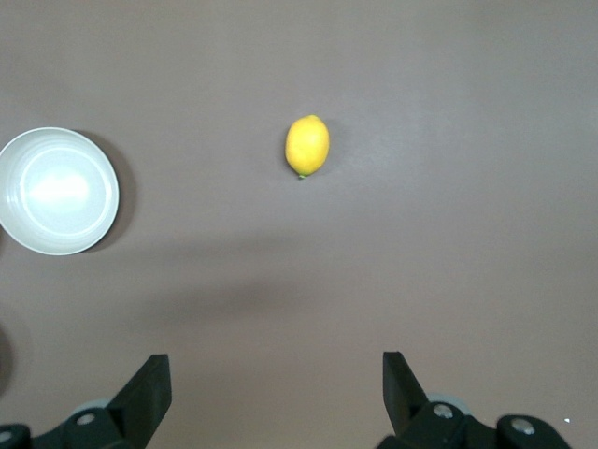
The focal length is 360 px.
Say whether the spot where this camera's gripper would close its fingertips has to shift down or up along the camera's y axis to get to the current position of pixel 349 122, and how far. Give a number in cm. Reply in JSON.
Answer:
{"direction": "up", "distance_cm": 22.3}

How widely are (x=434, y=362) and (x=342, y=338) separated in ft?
0.53

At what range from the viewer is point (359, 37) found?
21.94 inches

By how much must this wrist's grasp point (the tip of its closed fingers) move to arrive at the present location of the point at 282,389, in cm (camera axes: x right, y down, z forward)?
(-2.1, 21.7, 44.6)

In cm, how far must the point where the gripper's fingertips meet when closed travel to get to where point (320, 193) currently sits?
43.3

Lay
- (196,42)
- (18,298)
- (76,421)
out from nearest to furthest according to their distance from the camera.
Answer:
1. (76,421)
2. (196,42)
3. (18,298)

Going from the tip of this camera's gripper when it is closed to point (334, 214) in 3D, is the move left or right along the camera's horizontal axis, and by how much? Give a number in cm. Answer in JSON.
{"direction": "right", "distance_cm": 6.5}

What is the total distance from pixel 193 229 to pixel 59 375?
1.127ft

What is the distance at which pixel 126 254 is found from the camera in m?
0.59

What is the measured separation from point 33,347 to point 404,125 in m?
0.71

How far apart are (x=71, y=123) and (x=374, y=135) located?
48.0 centimetres

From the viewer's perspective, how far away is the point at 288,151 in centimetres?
54.1

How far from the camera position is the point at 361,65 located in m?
0.56

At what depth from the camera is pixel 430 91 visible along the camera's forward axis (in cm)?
56.5

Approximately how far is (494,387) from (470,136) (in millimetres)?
425

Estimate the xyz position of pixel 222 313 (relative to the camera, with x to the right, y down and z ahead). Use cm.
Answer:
(-13.0, 14.5, 59.7)

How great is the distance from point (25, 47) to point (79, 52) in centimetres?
8.3

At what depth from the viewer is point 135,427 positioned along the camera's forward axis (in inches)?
4.62

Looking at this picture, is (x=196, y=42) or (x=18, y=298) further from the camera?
(x=18, y=298)

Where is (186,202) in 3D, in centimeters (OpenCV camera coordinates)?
(-18.5, -3.8, 58.1)

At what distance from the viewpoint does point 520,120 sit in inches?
22.40

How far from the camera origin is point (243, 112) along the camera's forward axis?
1.863 ft

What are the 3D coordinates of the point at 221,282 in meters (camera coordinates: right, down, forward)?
(-0.130, 0.093, 0.593)

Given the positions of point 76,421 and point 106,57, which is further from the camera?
point 106,57

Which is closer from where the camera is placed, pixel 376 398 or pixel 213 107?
pixel 213 107

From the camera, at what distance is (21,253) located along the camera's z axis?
1.927 ft

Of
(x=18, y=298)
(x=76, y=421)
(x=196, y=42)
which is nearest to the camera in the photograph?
(x=76, y=421)
